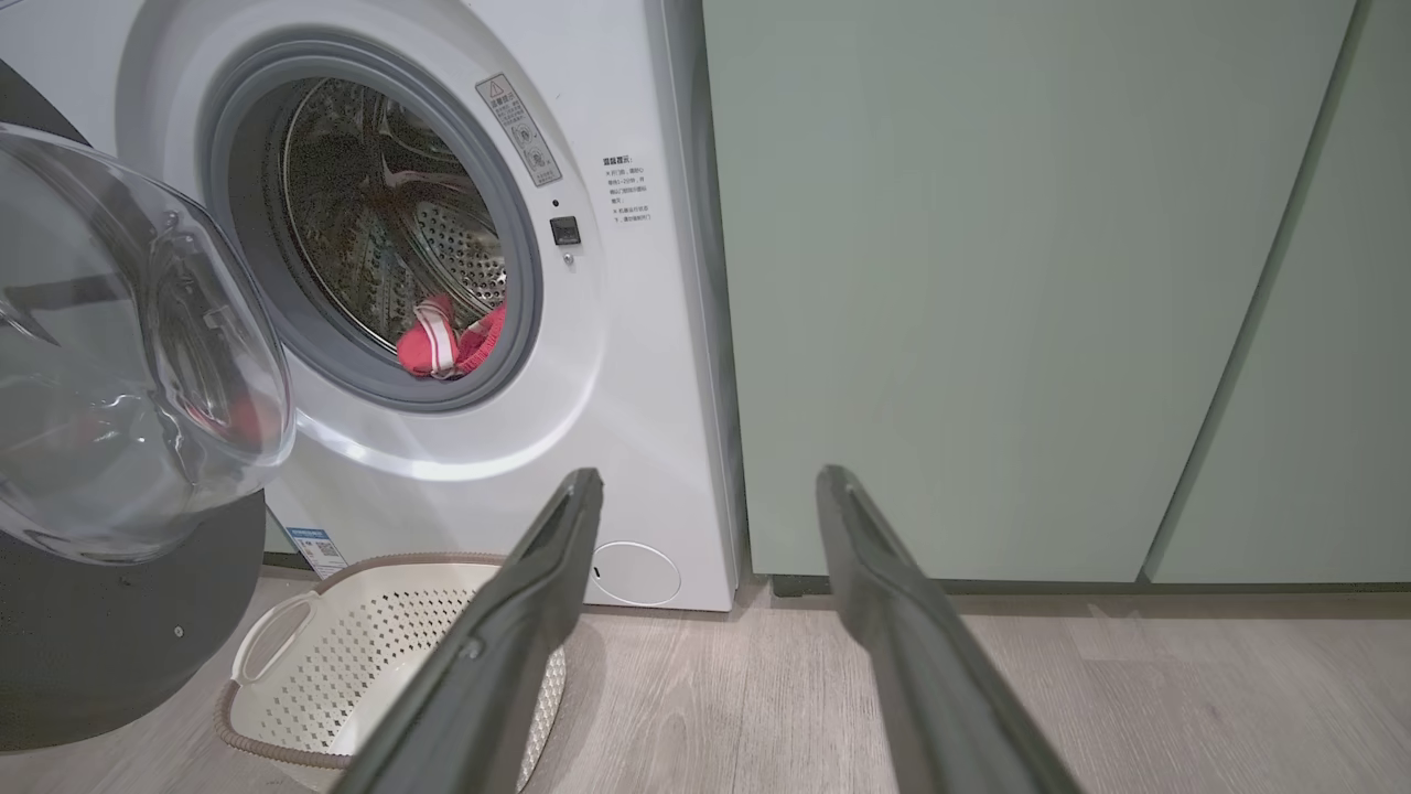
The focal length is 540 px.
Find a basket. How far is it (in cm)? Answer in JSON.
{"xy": [364, 651], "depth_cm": 68.3}
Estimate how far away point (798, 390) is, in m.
0.525
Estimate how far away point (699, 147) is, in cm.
42.9
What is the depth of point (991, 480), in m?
0.552
